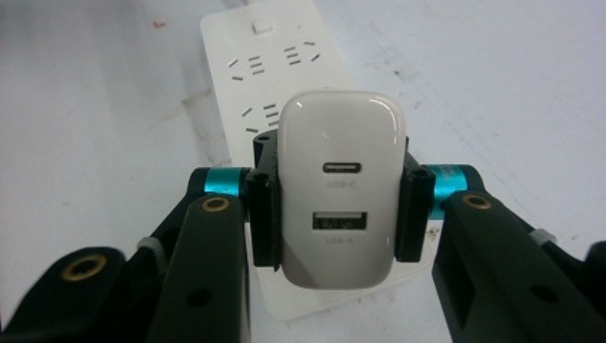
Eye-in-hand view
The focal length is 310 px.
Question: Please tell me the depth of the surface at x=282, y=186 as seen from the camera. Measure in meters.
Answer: around 0.075 meters

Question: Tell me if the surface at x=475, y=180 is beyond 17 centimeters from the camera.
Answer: no

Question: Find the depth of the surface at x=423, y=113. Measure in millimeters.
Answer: around 221 millimeters

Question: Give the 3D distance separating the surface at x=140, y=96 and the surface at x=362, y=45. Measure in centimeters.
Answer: around 18.0 centimeters

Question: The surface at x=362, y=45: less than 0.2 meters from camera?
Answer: no

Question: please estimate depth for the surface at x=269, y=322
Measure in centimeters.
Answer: around 16.9 centimeters

